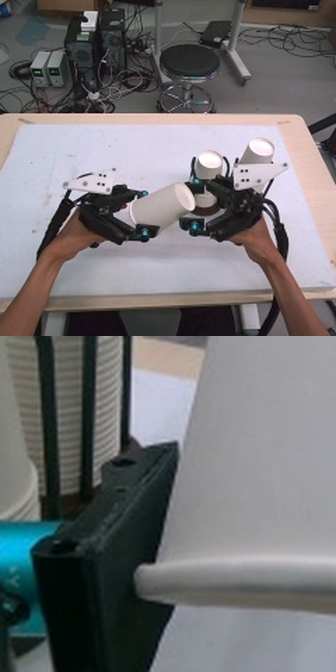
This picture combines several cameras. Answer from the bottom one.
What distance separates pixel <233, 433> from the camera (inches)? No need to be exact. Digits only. 3
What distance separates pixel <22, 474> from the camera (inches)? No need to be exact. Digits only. 10
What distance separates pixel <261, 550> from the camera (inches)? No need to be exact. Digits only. 3
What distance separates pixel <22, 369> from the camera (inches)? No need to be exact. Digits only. 12
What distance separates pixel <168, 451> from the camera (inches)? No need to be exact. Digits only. 4
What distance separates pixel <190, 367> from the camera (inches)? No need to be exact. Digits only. 22
